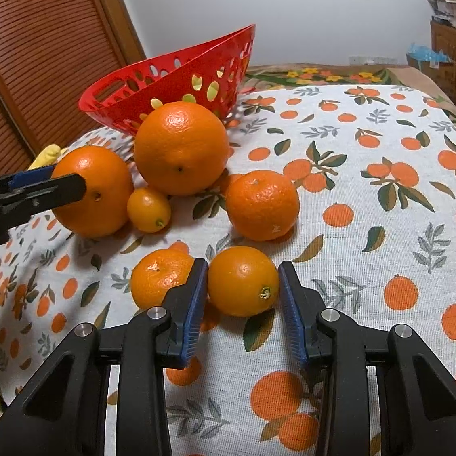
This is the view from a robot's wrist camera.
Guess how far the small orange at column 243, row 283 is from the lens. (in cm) 10.6 centimetres
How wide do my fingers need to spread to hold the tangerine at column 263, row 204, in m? 0.044 metres
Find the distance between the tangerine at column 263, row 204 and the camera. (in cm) 13.8 centimetres
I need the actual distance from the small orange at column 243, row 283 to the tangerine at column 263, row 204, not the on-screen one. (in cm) 4.8 centimetres
